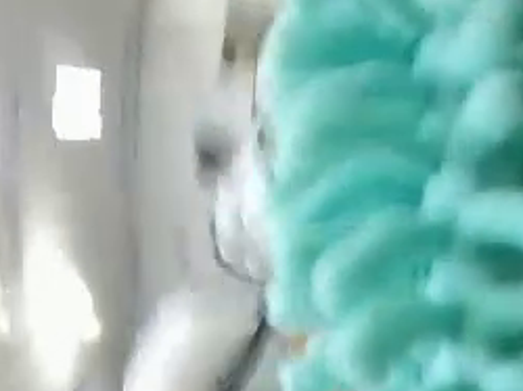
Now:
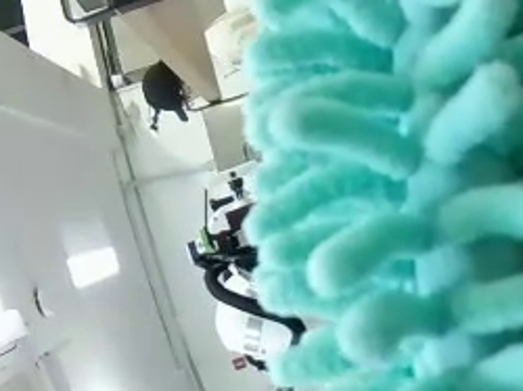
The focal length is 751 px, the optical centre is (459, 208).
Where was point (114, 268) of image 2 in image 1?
[95, 130]
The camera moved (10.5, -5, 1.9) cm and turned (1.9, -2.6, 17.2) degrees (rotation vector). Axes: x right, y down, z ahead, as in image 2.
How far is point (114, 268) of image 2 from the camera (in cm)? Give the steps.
Same point in image 1: (95, 130)
Lens distortion: too large to triangulate
Depth ≈ 464.2 cm
